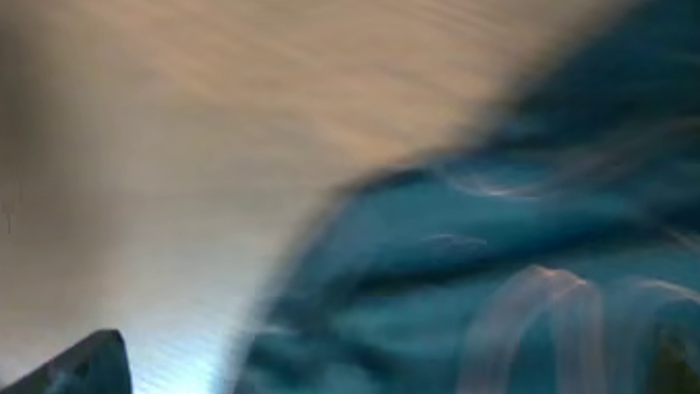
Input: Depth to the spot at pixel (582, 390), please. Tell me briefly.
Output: Looking through the camera, the spot at pixel (582, 390) is about 11.6 in away.
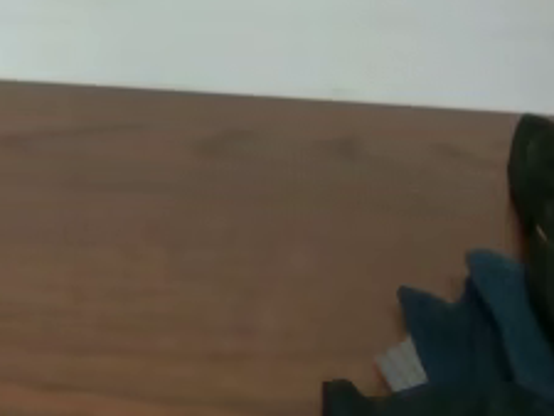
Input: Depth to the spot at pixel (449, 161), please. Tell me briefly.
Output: Looking through the camera, the spot at pixel (449, 161) is about 22.2 in away.
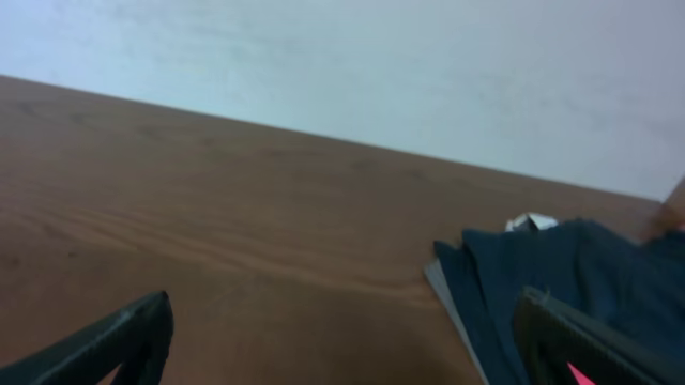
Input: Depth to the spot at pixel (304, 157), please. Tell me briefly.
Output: Looking through the camera, the spot at pixel (304, 157) is about 21.2 in away.
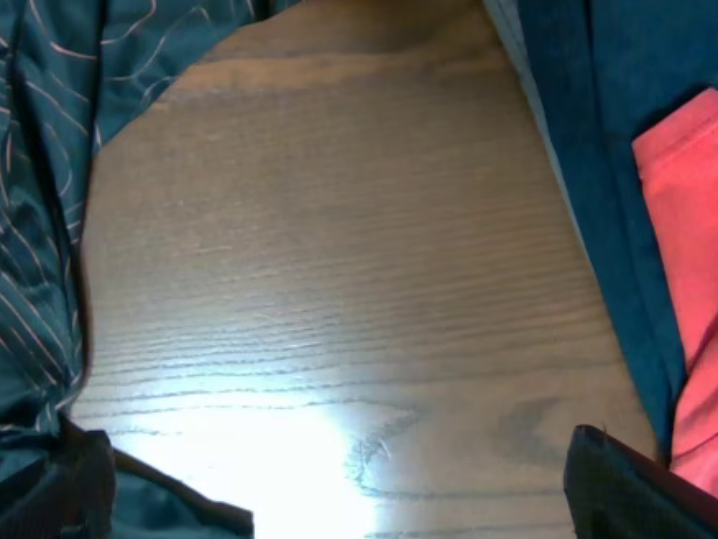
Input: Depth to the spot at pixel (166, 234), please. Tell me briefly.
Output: Looking through the camera, the spot at pixel (166, 234) is about 10.9 in away.
